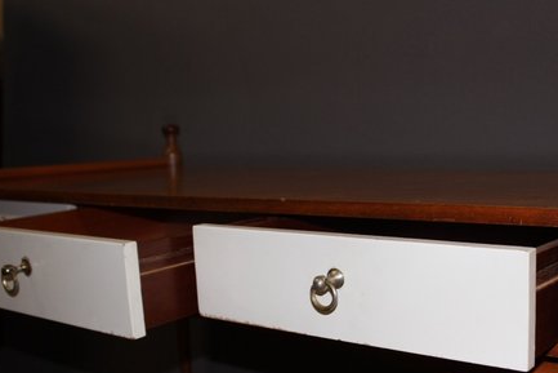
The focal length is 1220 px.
How broad is the brass hardware @ (325, 289)? Measure in cm.
2.6 cm
Compute the real length of the brass hardware @ (325, 289). Measure in cm.
4.5 cm
What's the distance from my viewpoint to the brass hardware @ (325, 289)? Measure in cm.
119.6 cm
